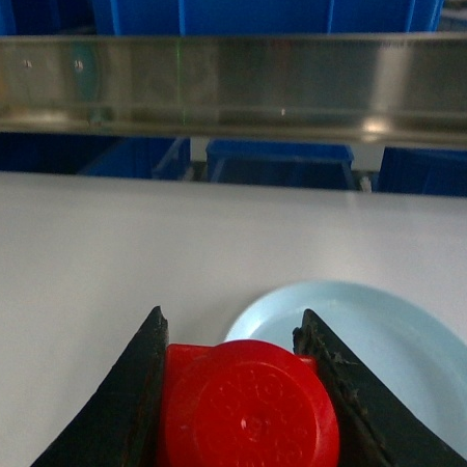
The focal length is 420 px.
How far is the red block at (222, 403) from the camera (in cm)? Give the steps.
Physical span: about 2.9 cm
Opposite edges: (164, 403), (331, 403)
Apparent span = 331 - 164 = 167 px
Distance = focal length * physical span / apparent span = 420 * 2.9 / 167 = 7.3 cm
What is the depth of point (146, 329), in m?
0.08
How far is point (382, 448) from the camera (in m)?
0.06
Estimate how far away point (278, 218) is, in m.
0.45
